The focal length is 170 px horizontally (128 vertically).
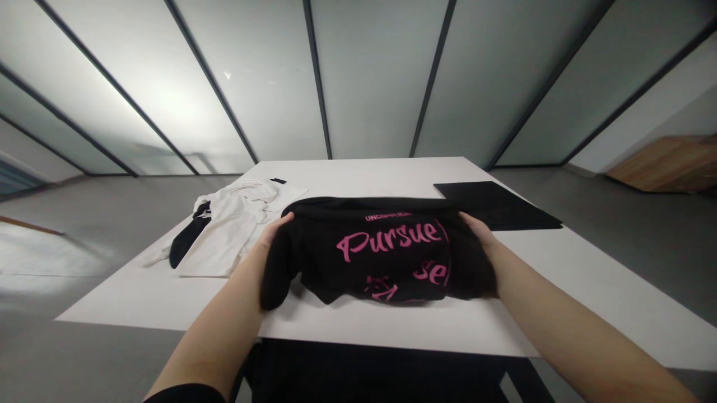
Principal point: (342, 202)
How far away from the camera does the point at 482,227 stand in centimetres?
36.6

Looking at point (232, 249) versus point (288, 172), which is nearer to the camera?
point (232, 249)

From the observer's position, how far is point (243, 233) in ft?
1.708

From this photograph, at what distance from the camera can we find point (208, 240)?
1.597 feet

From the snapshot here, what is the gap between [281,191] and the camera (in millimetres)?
761

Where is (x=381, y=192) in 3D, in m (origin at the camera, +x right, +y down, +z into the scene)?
(0.152, -0.052, 0.686)

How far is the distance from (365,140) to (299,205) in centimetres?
186.4

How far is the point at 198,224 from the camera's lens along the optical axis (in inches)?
21.91

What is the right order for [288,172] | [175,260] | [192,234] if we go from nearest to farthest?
[175,260] → [192,234] → [288,172]

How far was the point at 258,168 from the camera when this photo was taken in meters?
0.974

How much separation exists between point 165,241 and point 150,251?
4.9 cm

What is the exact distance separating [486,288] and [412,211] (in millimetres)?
247

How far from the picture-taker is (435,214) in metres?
0.371

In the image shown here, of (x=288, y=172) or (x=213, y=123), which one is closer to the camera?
(x=288, y=172)

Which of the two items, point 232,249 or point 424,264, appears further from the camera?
point 232,249

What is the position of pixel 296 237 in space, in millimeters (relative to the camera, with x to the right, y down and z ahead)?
(-90, 92, 341)

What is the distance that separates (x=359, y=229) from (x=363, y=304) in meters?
0.199

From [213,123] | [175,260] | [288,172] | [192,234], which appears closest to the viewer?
[175,260]

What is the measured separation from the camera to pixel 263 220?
59.0 centimetres

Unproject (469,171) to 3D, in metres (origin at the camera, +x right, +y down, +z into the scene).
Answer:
(0.610, -0.199, 0.844)

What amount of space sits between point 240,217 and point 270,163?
58.3 cm

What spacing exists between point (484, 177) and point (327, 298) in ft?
2.899

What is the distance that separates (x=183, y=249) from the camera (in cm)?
47.5
